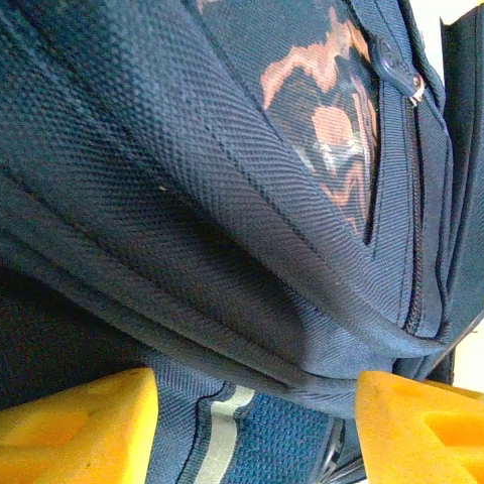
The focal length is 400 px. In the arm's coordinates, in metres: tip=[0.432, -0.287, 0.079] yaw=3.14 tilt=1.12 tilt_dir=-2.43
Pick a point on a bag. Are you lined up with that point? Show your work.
Bag: at (304, 256)
Where the gripper would land if it went straight down: (253, 389)
Offset right in the picture ~ -0.002 m
Offset up in the picture ~ 0.030 m
Picture right, in the arm's axes = (cos(yaw), sin(yaw)) = (cos(3.14), sin(3.14)) = (-1.000, 0.002)
Picture up, in the arm's axes = (-sin(yaw), cos(yaw)) = (-0.002, -1.000)
Move = offset right * picture right + offset up * picture up = -0.002 * (-1.000, 0.002) + 0.030 * (-0.002, -1.000) = (0.002, -0.030) m
New position = tip + move = (0.432, -0.287) + (0.002, -0.030) = (0.434, -0.317) m
Distance to move = sqrt(0.002**2 + (-0.030)**2) = 0.030 m
Lined up (within 0.02 m)? 0.030 >= 0.02, so no
